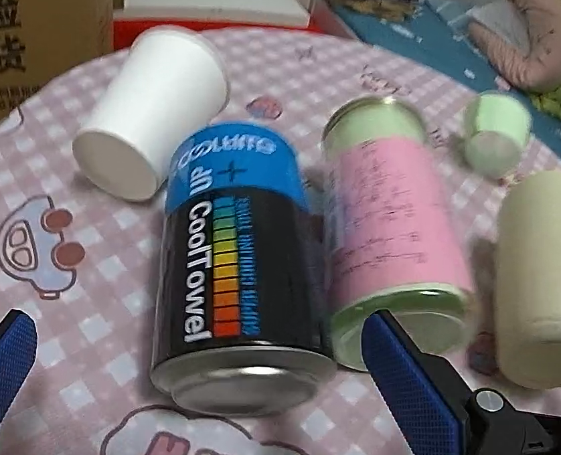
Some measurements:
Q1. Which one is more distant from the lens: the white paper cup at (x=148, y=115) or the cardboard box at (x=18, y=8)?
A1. cardboard box

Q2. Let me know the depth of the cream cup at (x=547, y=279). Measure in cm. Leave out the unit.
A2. 16.7

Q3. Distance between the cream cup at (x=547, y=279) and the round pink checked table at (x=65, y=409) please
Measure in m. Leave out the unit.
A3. 0.221

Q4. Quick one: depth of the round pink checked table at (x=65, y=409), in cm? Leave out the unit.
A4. 13.8

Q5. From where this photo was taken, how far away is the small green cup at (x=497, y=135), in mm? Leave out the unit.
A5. 275

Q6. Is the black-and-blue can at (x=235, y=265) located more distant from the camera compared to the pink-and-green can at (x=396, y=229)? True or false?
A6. false

